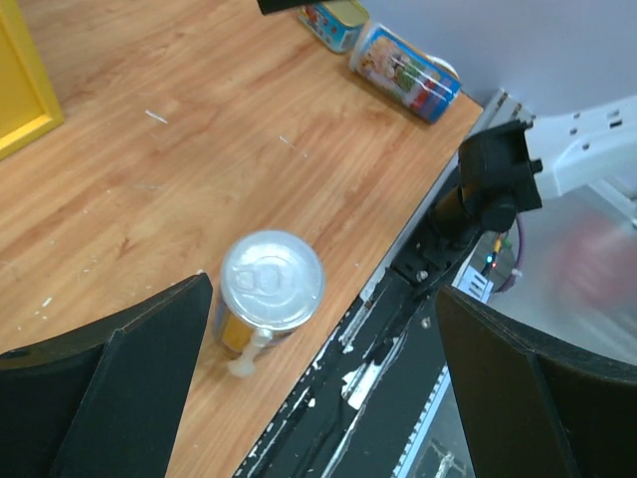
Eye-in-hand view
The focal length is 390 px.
Operator: Seen from behind a backlit sign showing this photo, does the Progresso Chicken Noodle can located at [421, 82] appear to the right or left of the silver-topped blue-labelled can located at [273, 274]?
Robot: left
Operator: With a gradient filter shading the upper part of the frame, which of the silver-topped blue-labelled can located at [273, 274] or the Progresso Chicken Noodle can located at [421, 82] receives heavier shading?
Robot: the Progresso Chicken Noodle can
Operator: Suppose the image were accidentally flipped horizontally. Would the silver-topped blue-labelled can located at [273, 274] then show up to the left or right of the Progresso Chicken Noodle can located at [421, 82]?
Robot: right
